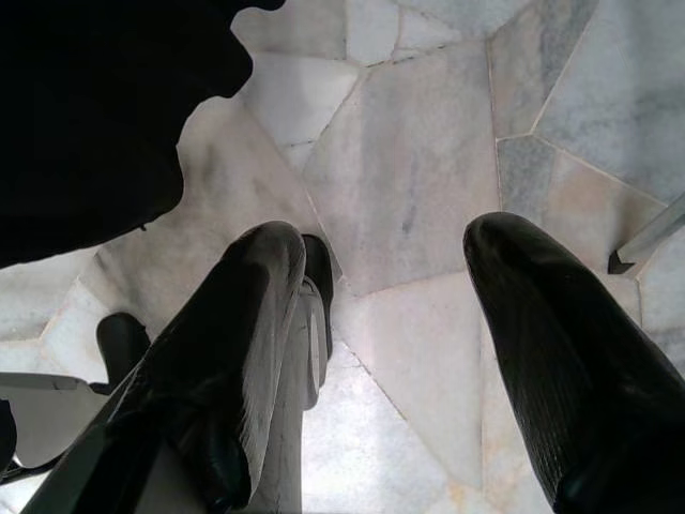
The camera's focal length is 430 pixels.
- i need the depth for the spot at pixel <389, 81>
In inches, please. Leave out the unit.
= 24.7
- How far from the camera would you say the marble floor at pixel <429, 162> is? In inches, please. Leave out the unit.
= 24.9
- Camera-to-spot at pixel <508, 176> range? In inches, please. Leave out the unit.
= 24.9
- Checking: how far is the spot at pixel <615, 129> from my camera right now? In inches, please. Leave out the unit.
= 24.7
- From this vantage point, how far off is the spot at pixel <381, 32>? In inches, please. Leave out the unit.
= 24.6
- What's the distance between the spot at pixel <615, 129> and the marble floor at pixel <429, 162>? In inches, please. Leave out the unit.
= 11.0
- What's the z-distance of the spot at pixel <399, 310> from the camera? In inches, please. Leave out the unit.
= 25.3
